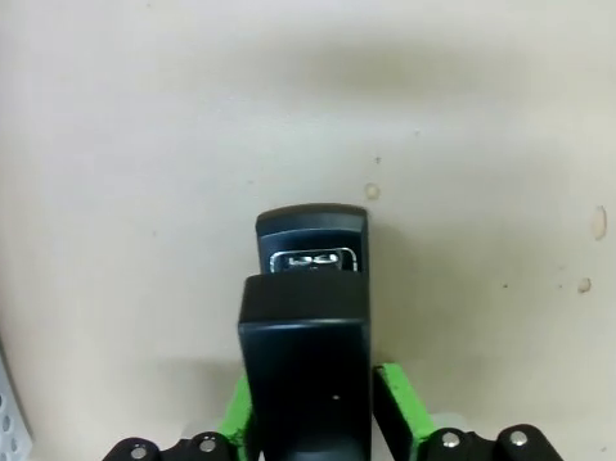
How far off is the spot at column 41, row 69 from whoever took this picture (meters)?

0.129 m

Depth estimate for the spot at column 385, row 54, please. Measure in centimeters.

12.3 cm

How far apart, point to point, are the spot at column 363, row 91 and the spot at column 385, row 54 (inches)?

0.5 in

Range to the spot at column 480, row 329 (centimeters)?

14.6 cm

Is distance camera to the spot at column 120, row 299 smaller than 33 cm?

Yes

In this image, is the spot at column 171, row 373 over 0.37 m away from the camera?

No

